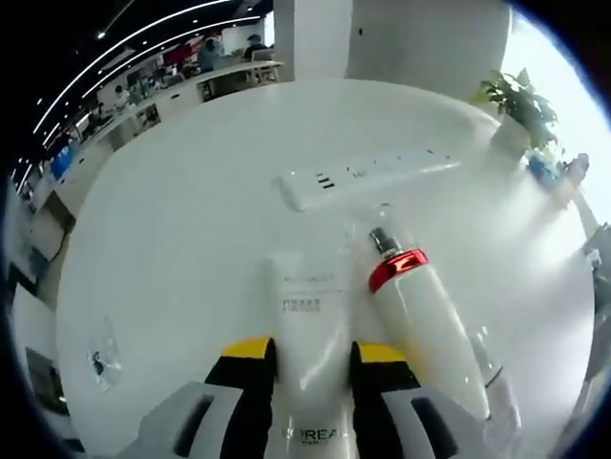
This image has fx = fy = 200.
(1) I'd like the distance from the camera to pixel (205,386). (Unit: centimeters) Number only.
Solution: 5.5
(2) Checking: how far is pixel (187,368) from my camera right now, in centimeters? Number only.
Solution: 10.7
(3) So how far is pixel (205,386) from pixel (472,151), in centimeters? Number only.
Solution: 52.6
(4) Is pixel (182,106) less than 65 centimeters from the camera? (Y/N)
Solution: N
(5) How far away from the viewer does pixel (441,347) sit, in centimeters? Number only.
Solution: 8.7
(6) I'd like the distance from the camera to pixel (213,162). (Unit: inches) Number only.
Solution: 9.2
